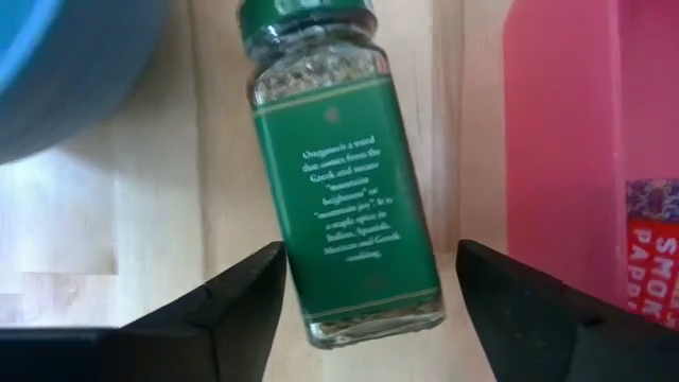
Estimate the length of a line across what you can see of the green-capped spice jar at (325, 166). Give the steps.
True span: about 3.7 cm
Edges: (270, 180), (408, 147)
Span in the image = sqrt((408 - 270)^2 + (180 - 147)^2) = 142 px
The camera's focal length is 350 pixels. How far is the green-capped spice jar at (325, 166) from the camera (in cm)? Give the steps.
Distance = focal length * true span / span in the image = 350 * 3.7 / 142 = 9.1 cm
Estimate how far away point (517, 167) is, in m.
0.127
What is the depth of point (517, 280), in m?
0.076
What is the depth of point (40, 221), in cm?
14.0
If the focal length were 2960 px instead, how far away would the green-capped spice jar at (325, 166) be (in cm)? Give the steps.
Distance = focal length * true span / span in the image = 2960 * 3.7 / 142 = 77.1 cm
